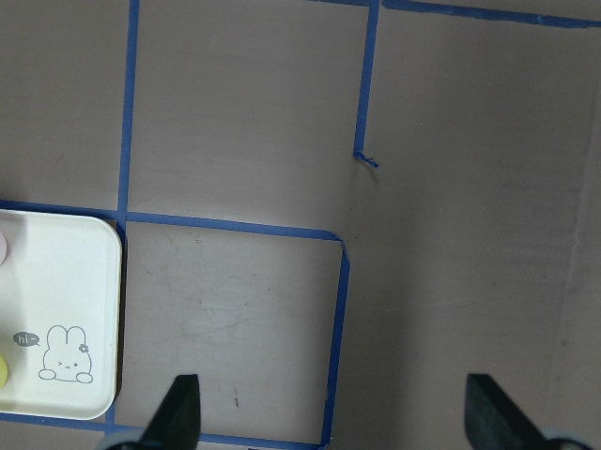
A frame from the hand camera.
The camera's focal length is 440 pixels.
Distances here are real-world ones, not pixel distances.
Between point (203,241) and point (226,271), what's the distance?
~4.1 cm
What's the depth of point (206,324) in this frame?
~47.3 cm
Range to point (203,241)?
~46.3 cm
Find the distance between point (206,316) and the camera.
~47.2 cm
